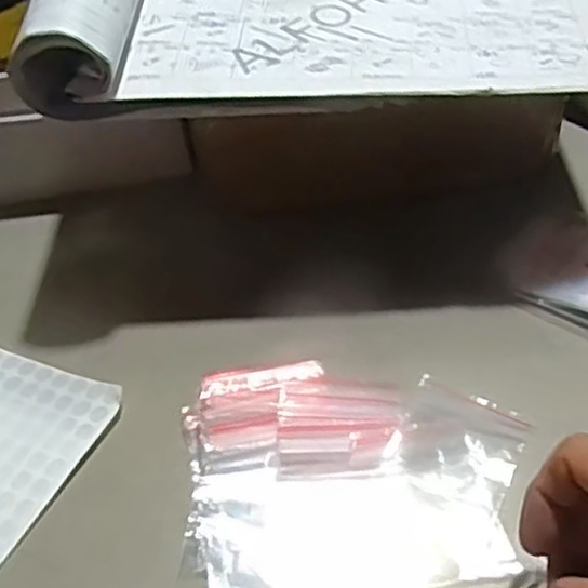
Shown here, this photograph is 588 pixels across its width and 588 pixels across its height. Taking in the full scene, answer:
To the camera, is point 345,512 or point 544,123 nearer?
point 345,512

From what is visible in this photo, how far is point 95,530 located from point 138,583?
0.118ft

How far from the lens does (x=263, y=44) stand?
422mm

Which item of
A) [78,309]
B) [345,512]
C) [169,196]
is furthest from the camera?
[169,196]

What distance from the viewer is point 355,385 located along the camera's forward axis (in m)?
0.383

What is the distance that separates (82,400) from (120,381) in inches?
0.87

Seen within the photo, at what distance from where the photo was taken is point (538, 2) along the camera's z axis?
0.439m

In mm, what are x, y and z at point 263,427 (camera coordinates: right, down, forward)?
(-15, 64, 366)

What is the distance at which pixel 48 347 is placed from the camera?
45.6cm

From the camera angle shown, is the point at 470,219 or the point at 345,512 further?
the point at 470,219

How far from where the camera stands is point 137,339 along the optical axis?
0.443 meters

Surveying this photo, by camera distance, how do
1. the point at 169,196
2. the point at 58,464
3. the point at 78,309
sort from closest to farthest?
the point at 58,464 → the point at 78,309 → the point at 169,196

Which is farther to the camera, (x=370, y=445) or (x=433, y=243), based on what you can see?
(x=433, y=243)

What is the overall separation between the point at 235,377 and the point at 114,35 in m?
0.183

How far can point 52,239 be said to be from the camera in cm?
53.4

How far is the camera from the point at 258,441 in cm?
36.3

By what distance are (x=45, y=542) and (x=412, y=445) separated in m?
0.176

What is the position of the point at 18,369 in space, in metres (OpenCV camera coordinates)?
(-0.154, 0.042, 0.439)

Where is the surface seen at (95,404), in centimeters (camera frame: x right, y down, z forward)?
(-10.5, 5.9, 41.1)

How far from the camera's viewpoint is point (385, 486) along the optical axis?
348mm

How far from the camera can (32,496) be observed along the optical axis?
375 mm

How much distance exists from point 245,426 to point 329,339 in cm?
7.6

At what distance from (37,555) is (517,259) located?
0.304 m
